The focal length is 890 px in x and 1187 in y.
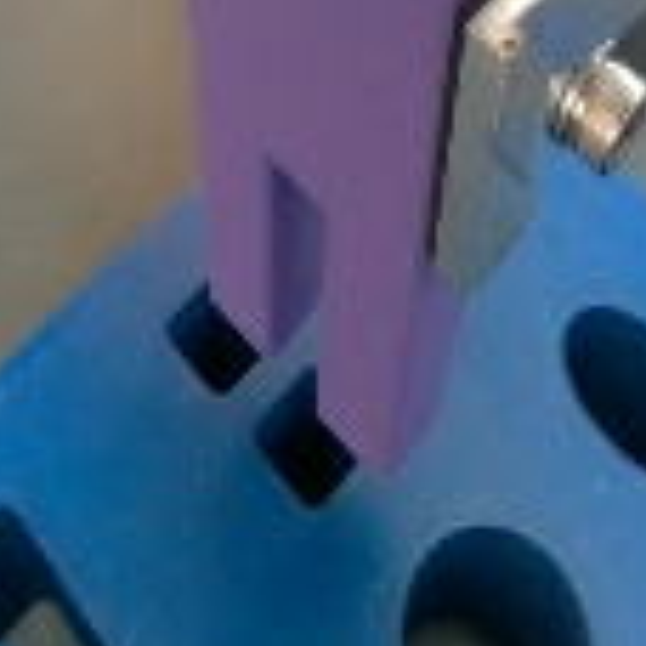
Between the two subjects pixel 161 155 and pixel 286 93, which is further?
pixel 161 155

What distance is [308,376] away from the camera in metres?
0.230

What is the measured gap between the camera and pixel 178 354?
0.226 meters

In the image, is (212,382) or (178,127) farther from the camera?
(178,127)

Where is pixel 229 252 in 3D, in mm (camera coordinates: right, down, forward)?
(-19, -11, 180)

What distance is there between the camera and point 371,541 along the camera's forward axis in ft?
0.682

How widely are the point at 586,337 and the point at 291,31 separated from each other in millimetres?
143

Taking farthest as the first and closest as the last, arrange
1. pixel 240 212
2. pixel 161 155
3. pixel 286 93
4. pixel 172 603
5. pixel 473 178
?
pixel 161 155
pixel 172 603
pixel 240 212
pixel 286 93
pixel 473 178

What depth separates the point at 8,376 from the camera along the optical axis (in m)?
0.221

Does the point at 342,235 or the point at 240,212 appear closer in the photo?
the point at 342,235

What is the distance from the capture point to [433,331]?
0.520ft

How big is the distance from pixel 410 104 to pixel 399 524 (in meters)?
0.106

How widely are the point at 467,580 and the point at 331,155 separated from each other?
12.0cm

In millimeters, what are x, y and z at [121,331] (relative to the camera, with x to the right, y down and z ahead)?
(-52, 2, 228)

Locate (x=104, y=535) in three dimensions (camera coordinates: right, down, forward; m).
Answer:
(-0.051, 0.037, 0.205)

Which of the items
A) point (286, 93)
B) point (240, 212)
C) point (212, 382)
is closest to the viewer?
point (286, 93)

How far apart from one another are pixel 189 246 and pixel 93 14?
140 millimetres

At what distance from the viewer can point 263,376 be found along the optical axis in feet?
0.735

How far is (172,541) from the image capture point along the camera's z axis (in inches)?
8.08

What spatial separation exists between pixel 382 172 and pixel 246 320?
0.065m

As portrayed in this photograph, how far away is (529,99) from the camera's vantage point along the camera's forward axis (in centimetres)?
11.1

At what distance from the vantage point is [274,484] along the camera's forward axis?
212 millimetres

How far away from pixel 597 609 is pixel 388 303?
0.091 metres
